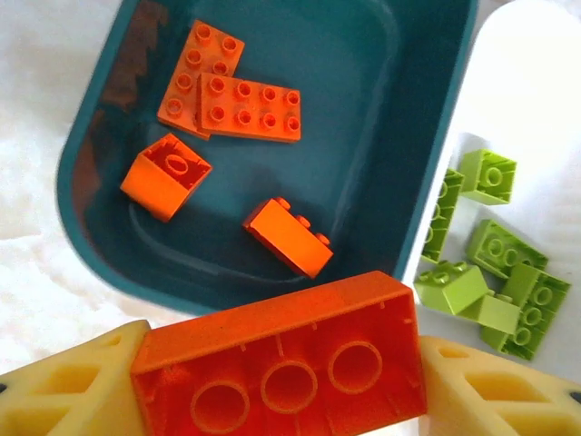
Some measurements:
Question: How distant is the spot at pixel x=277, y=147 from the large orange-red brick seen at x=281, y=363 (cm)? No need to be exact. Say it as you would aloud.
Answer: Seventeen centimetres.

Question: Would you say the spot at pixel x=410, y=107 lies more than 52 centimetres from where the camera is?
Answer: No.

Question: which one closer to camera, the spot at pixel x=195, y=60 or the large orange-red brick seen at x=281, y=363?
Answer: The large orange-red brick seen at x=281, y=363.

